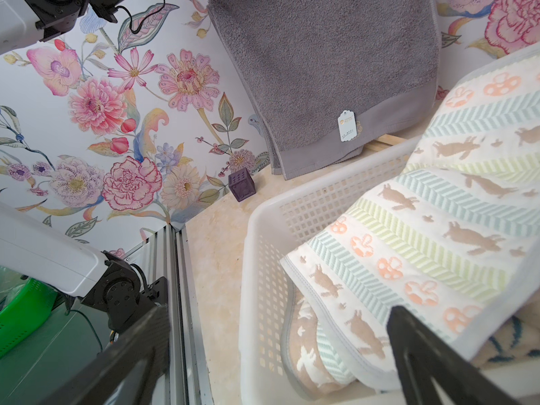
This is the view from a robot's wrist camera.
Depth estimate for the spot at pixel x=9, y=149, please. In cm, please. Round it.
51 centimetres.
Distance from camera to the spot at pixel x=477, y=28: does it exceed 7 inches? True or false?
True.
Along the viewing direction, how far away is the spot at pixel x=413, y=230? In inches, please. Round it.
9 inches.
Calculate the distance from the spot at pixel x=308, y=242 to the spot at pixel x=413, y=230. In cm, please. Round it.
13 centimetres.
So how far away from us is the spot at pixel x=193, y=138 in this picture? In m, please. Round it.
0.65 metres.
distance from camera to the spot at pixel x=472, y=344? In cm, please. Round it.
15 centimetres.
